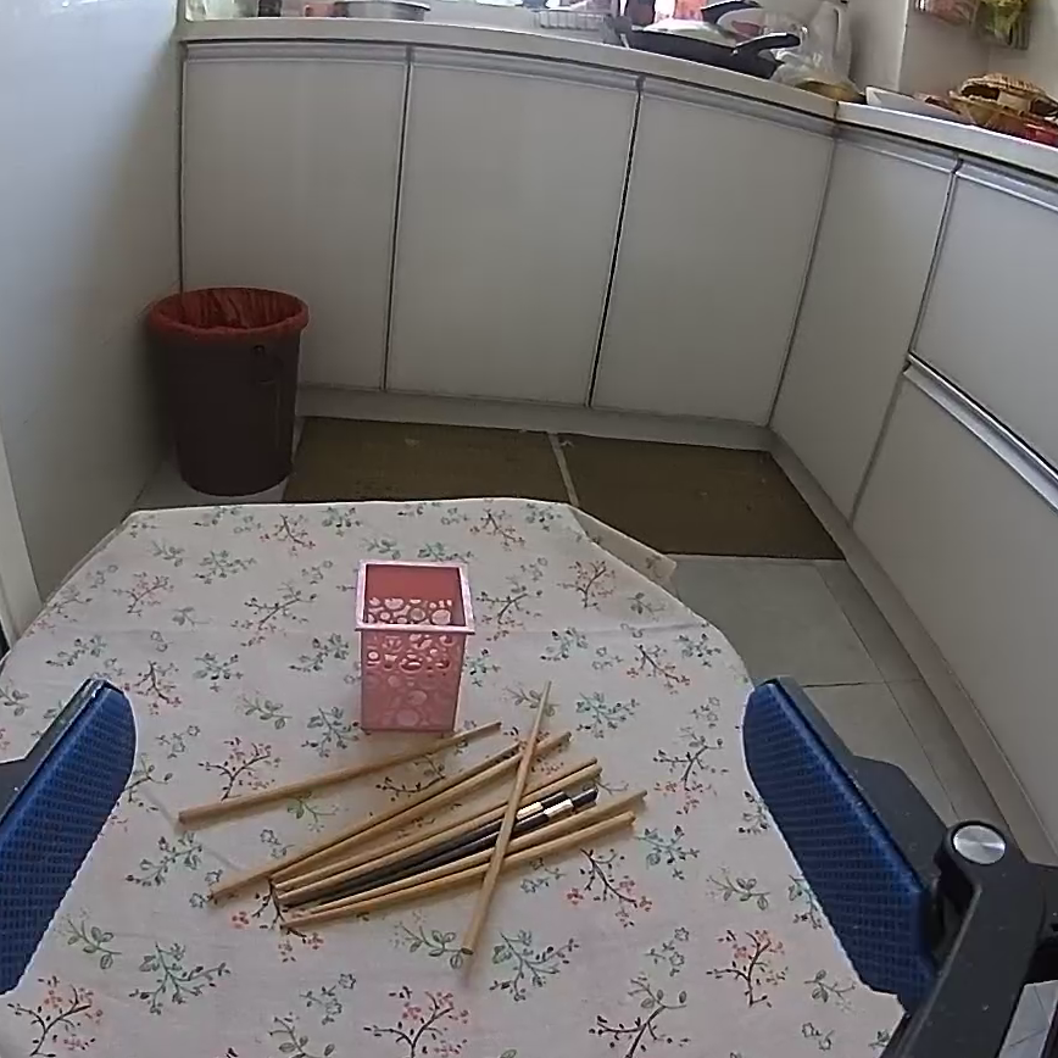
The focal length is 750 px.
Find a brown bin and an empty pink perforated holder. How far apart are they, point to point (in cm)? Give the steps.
Brown bin: at (232, 385), depth ~ 114.0 cm
Empty pink perforated holder: at (411, 647), depth ~ 48.2 cm
Gap in the image plane ~ 40.4 cm
Depth gap = 114.0 - 48.2 = 65.8 cm
Distance = sqrt(gap in the image plane**2 + depth gap**2) = sqrt(40.4**2 + 65.8**2) = 77.2 cm
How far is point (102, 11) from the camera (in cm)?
78.1
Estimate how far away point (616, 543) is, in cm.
82.6
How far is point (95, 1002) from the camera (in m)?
0.31
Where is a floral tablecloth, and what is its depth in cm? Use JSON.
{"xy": [323, 1025], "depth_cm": 32.5}
